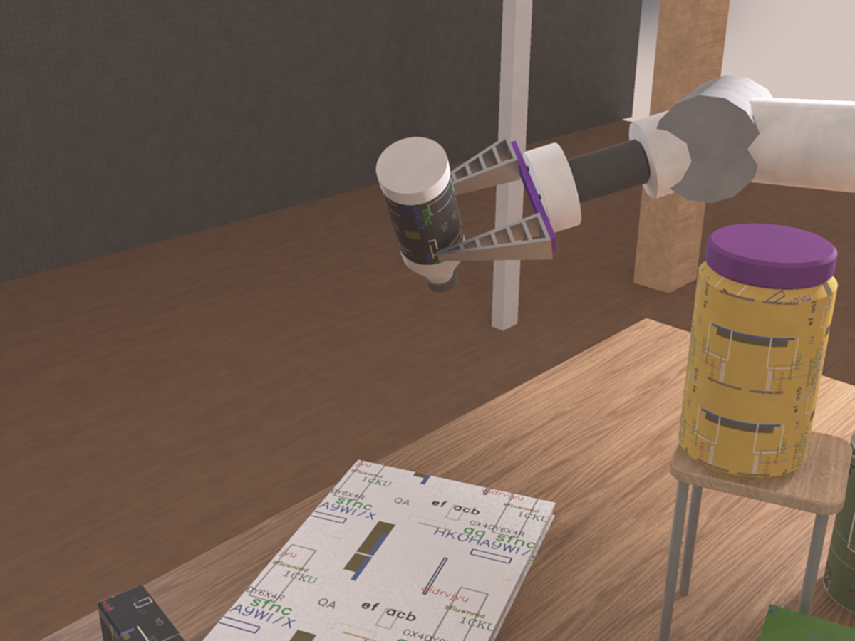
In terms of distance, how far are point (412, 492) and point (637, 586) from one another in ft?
0.61

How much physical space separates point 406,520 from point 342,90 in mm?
3678

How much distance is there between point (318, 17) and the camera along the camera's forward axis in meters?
4.07

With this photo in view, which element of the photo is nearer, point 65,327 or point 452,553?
point 452,553

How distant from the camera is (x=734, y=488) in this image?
0.59 meters

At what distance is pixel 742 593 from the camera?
716mm

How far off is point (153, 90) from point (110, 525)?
1939 millimetres

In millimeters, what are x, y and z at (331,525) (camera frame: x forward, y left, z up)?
(765, 71, -152)

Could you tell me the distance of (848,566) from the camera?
68.6cm

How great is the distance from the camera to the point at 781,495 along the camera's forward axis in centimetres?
57.7

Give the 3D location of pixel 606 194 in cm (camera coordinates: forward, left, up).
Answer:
(91.8, -15.9, 11.2)

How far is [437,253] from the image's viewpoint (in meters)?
0.90

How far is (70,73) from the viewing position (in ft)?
11.22

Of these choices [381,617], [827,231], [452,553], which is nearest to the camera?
[381,617]

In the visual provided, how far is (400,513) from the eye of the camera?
0.78 metres

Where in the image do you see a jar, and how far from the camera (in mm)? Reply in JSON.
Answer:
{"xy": [757, 350], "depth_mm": 552}

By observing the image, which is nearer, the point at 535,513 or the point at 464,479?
the point at 535,513

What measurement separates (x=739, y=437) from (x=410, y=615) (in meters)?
0.25
